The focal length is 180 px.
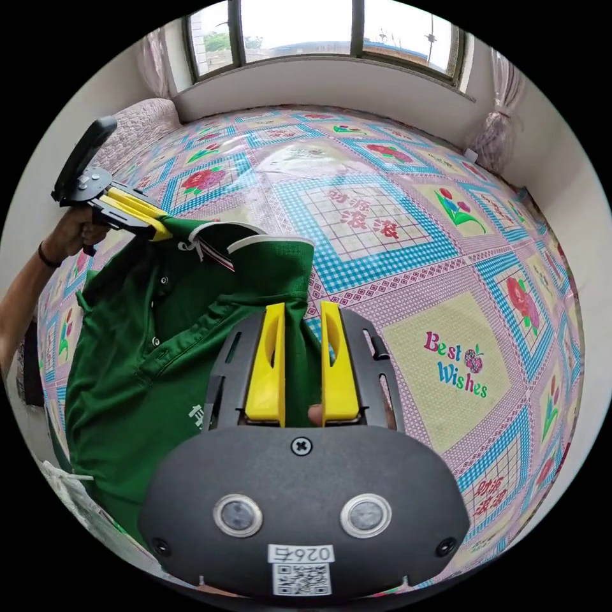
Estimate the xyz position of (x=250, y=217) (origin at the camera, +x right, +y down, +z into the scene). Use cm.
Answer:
(-9.4, -14.8, 26.1)

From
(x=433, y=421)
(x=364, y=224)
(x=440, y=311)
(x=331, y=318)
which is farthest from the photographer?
(x=364, y=224)

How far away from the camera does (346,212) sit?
0.26 m

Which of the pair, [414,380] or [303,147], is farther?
[303,147]

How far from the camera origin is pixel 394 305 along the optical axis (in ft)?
0.66

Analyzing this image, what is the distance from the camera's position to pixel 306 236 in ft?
0.79

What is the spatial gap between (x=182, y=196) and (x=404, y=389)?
1.796 ft

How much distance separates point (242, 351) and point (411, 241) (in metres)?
0.28

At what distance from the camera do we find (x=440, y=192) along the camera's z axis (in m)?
0.31

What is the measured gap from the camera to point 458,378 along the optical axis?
0.16 metres

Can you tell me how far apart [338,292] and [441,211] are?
0.31 metres

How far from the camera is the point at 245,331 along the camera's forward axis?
9.3 cm

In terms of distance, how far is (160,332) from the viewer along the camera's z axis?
0.18 m

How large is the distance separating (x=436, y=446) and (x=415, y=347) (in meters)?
0.12

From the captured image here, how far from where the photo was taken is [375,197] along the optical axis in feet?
0.92

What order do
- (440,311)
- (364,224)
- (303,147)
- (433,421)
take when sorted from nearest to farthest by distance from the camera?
(433,421)
(440,311)
(364,224)
(303,147)

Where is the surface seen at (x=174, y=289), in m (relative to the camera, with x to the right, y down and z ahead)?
(-0.177, -0.026, 0.201)

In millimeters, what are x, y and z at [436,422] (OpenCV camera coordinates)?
(144, 126, 147)

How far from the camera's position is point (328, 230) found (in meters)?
0.25

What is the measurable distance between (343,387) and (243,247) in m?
0.17

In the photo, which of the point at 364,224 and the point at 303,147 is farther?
the point at 303,147

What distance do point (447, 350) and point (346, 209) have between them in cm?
25.6

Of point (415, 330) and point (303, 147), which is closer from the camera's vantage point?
point (415, 330)
